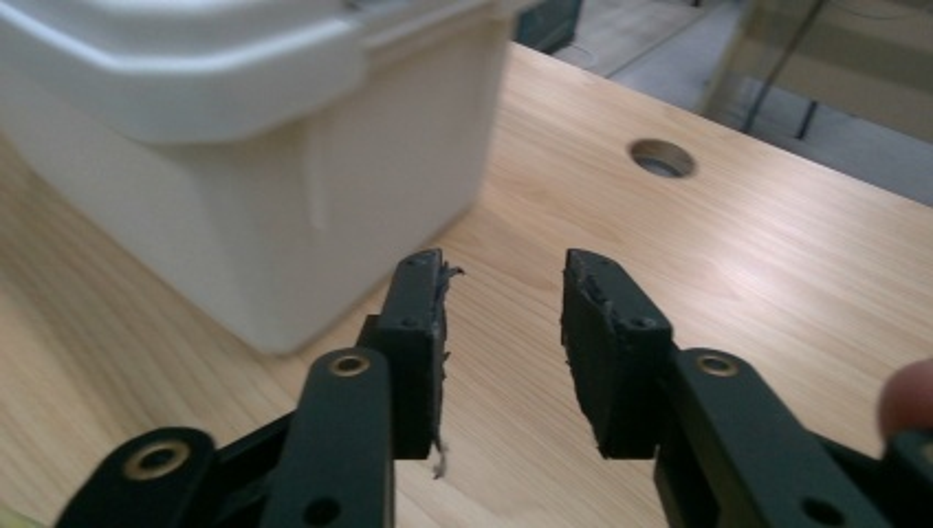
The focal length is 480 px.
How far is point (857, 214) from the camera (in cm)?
31.5
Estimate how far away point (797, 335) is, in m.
0.238
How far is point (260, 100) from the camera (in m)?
0.109
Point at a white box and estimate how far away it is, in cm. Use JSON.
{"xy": [258, 130], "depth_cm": 11.1}
